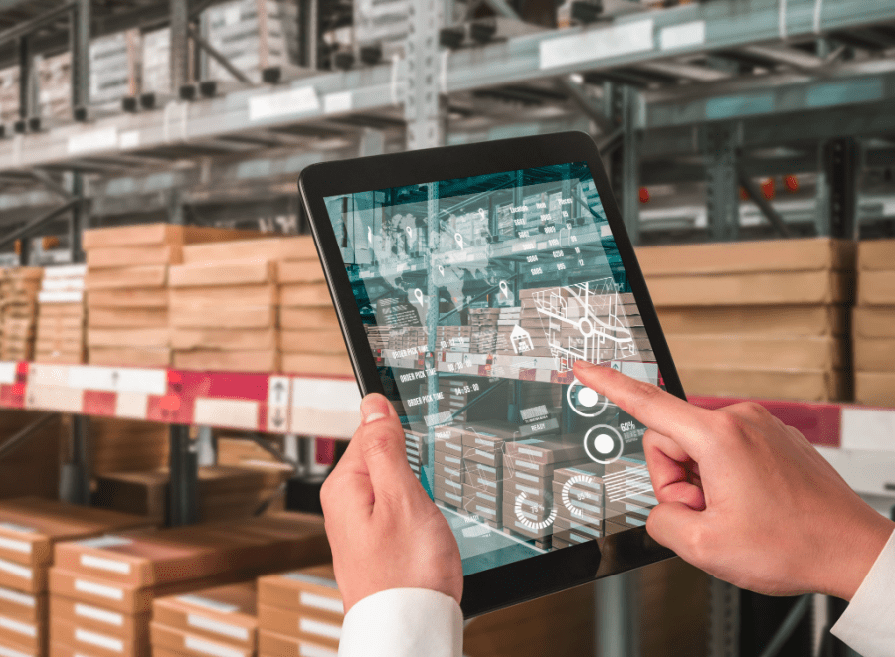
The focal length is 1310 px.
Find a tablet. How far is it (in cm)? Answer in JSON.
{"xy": [502, 347], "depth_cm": 67.4}
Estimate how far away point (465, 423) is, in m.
0.659
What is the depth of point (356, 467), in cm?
63.0
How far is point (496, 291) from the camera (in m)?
0.679
